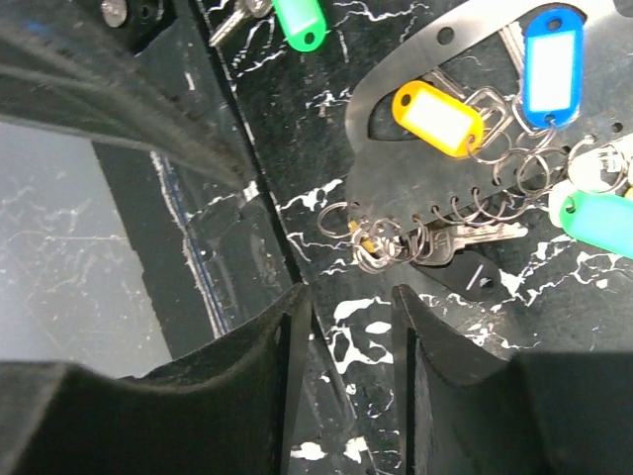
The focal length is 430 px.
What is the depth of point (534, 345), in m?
0.199
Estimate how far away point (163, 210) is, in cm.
28.2
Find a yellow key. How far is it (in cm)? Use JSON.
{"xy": [429, 113], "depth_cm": 19.4}
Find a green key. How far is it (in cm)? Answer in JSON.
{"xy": [630, 230], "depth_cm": 16.9}
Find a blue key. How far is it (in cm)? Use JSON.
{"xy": [552, 83], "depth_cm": 17.1}
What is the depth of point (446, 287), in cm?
20.9
